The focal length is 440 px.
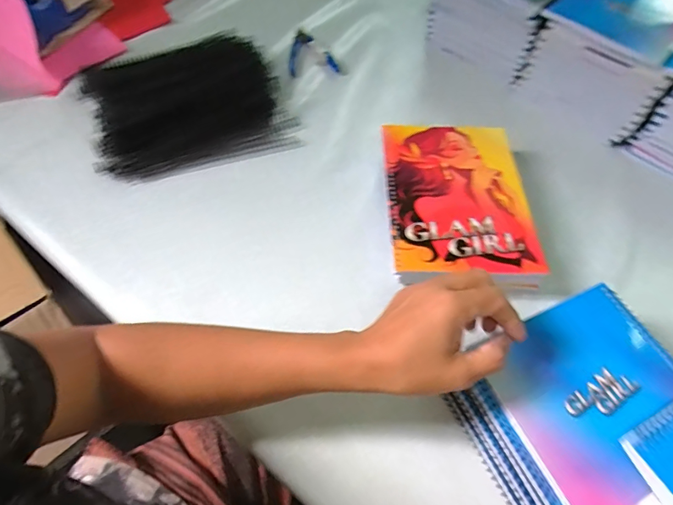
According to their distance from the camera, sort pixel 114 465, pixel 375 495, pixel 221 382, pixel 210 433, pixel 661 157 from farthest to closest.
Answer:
pixel 661 157
pixel 210 433
pixel 114 465
pixel 375 495
pixel 221 382

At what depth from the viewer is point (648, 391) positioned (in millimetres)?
335

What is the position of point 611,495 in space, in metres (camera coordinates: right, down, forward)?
(0.187, 0.166, 0.297)

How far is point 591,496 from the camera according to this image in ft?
0.974

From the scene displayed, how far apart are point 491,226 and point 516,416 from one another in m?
0.187

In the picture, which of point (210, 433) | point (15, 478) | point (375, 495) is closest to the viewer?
point (15, 478)

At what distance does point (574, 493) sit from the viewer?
0.298 meters

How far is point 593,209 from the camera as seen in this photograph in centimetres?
52.1

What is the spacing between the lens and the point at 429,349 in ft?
0.956

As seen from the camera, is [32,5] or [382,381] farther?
[32,5]

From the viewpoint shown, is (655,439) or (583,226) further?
(583,226)

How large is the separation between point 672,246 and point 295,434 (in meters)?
0.467

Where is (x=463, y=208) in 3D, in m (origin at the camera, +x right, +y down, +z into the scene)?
(0.131, -0.045, 0.449)

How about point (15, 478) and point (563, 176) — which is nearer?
point (15, 478)

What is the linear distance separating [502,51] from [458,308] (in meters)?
0.457

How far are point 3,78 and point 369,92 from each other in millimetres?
531

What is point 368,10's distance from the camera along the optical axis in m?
0.713

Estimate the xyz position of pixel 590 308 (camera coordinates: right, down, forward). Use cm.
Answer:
(21.5, 4.7, 37.0)

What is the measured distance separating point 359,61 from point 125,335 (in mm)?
501

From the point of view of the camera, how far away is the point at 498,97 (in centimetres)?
63.6

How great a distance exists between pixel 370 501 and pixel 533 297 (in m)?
0.252

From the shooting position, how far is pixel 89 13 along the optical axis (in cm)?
64.8

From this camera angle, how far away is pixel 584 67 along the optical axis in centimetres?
53.8
